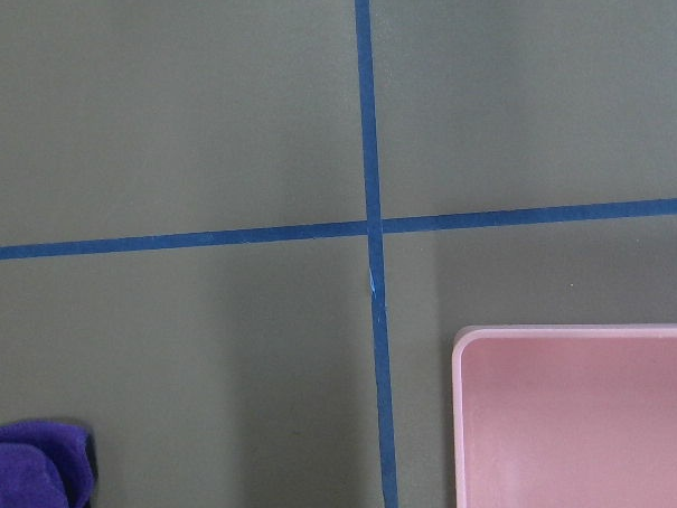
Guess how far the pink bin @ [581, 415] is from the lens. Reply in plain English.

The pink bin @ [581, 415] appears at a camera distance of 13.1 inches.

Guess how far the surface at [257, 87] is from the lens. Reply in plain English.

The surface at [257, 87] appears at a camera distance of 14.7 inches.

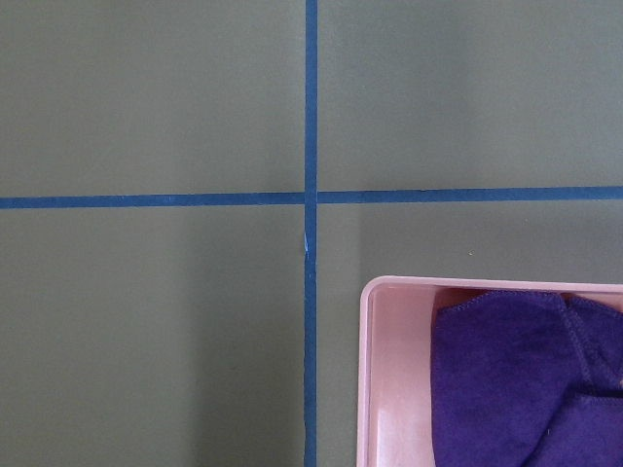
Guess how far the purple cloth @ [526, 380] is from the lens. Reply in plain English.

The purple cloth @ [526, 380] appears at a camera distance of 13.1 inches.

Guess how far the pink tray @ [388, 380] is from the lens. Reply in plain English.

The pink tray @ [388, 380] appears at a camera distance of 14.0 inches.

